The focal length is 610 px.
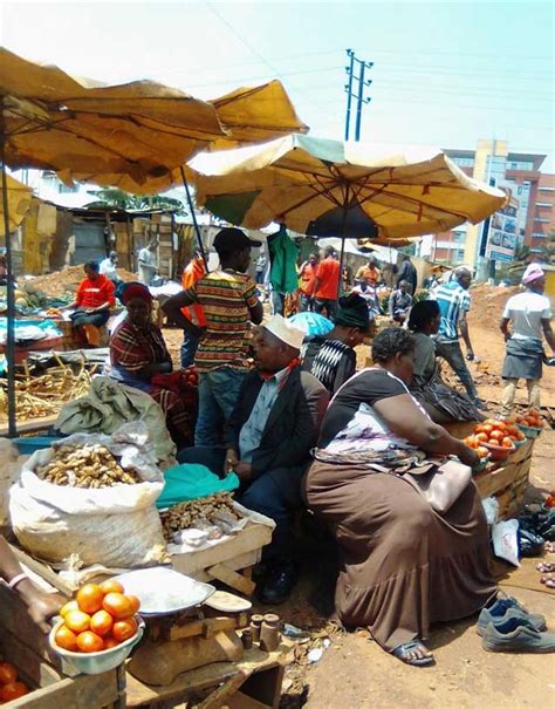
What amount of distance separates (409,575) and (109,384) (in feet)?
7.01

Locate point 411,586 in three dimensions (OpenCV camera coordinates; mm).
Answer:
(708, 1225, 3246)

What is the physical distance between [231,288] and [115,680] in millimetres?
2743

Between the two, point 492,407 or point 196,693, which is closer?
point 196,693

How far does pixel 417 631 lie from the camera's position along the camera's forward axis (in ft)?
10.6

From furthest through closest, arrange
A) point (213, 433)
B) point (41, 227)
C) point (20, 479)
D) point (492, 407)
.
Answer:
point (41, 227)
point (492, 407)
point (213, 433)
point (20, 479)

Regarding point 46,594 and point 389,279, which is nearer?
point 46,594

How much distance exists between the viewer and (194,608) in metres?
2.53

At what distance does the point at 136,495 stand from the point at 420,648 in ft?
5.54

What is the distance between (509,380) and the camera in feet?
25.1

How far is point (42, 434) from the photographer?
4.41 metres

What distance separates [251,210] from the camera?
6484mm

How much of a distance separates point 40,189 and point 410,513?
1120 inches

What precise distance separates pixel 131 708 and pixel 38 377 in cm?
414

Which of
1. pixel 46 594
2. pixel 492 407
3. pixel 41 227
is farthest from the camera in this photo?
pixel 41 227

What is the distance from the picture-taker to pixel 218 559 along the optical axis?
3.09 m

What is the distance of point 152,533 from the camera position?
2.79 m

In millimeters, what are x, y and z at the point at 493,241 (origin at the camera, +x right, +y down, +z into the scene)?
(14463, -7525, 41125)

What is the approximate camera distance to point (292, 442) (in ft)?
12.7

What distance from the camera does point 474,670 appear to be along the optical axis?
123 inches

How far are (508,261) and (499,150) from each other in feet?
137

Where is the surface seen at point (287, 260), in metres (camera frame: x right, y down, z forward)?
(0.11, -1.00, 6.56)

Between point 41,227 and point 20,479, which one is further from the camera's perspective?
point 41,227
